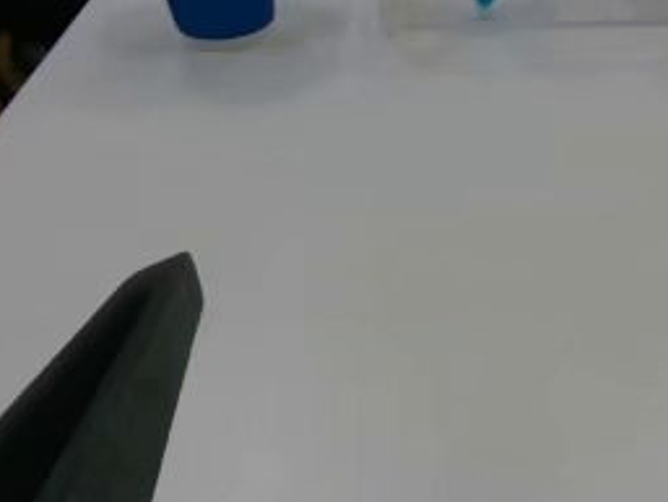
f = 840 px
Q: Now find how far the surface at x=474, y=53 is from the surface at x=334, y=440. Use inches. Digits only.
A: 11.1
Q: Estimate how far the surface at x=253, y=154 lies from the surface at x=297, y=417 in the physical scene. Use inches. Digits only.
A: 6.6
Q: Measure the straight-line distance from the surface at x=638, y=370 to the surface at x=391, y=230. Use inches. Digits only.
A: 4.9
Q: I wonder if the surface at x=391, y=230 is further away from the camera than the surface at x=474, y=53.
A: No.
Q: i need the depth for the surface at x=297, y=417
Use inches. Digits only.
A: 11.5
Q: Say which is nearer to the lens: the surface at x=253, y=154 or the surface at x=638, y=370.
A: surface at x=638, y=370
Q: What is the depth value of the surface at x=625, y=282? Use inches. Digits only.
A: 12.8
